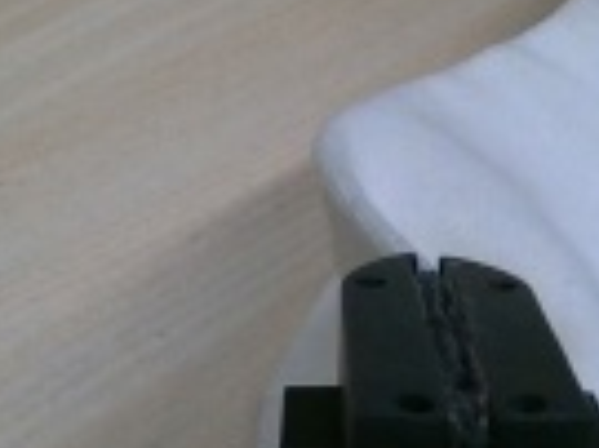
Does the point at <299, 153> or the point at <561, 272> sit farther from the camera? The point at <299, 153>
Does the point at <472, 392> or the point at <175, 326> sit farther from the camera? The point at <175, 326>
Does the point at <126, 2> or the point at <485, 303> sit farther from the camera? The point at <126, 2>
